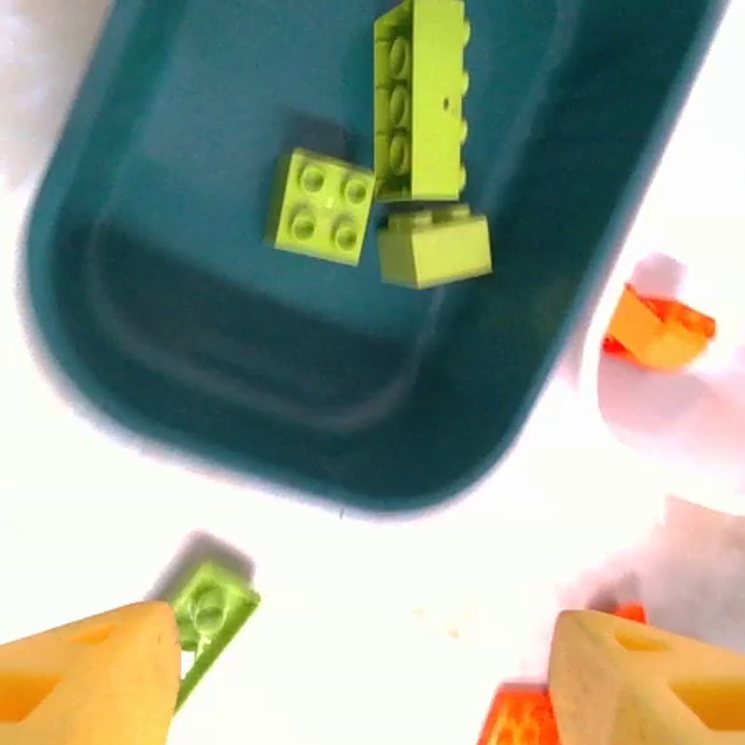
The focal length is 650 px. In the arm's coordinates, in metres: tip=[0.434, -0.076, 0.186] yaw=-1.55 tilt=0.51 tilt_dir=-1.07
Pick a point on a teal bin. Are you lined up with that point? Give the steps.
Teal bin: pixel (315, 378)
Going straight down, the gripper lands at: (209, 450)
Gap right in the picture ≈ 0.056 m
Gap up in the picture ≈ 0.005 m
Picture right, in the arm's axes = (cos(yaw), sin(yaw)) = (cos(-1.55), sin(-1.55)) = (0.021, -1.000)
Picture up, in the arm's axes = (-sin(yaw), cos(yaw)) = (1.000, 0.021)
Move = gap right * picture right + gap up * picture up = 0.056 * (0.021, -1.000) + 0.005 * (1.000, 0.021) = (0.006, -0.056) m
New position = tip + move = (0.434, -0.076) + (0.006, -0.056) = (0.440, -0.132) m
Length of the move = sqrt(0.006^2 + (-0.056)^2) = 0.056 m
Lined up (within 0.02 m)? 0.056 >= 0.02, so no
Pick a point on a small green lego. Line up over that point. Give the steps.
Small green lego: pixel (323, 196)
Going straight down, the gripper lands at: (209, 450)
Gap right in the picture ≈ 0.052 m
Gap up in the picture ≈ 0.072 m
Picture right, in the arm's axes = (cos(yaw), sin(yaw)) = (cos(-1.55), sin(-1.55)) = (0.021, -1.000)
Picture up, in the arm's axes = (-sin(yaw), cos(yaw)) = (1.000, 0.021)
Move = gap right * picture right + gap up * picture up = 0.052 * (0.021, -1.000) + 0.072 * (1.000, 0.021) = (0.073, -0.050) m
New position = tip + move = (0.434, -0.076) + (0.073, -0.050) = (0.507, -0.126) m
Length of the move = sqrt(0.073^2 + (-0.050)^2) = 0.088 m
Lined up before moving (within 0.02 m)? 0.088 >= 0.02, so no
